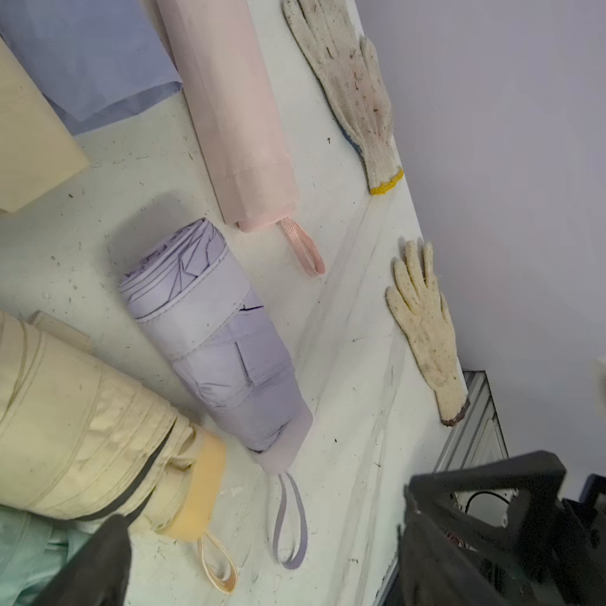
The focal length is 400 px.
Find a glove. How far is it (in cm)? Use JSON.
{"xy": [418, 305], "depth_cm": 47.7}
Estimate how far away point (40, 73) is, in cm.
18.9
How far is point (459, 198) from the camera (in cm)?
54.5
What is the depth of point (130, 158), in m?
0.238
